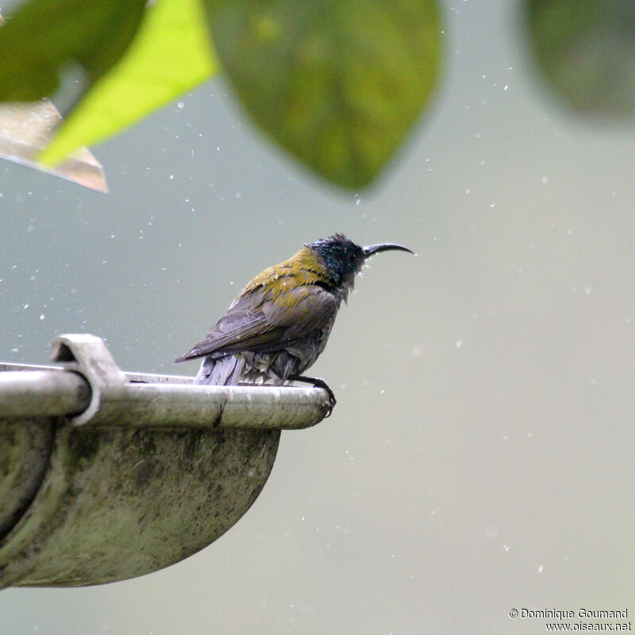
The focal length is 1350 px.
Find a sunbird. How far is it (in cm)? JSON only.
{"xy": [284, 317], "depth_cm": 54.9}
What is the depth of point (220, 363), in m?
0.528
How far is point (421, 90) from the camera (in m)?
0.221
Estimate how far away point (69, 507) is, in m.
0.378
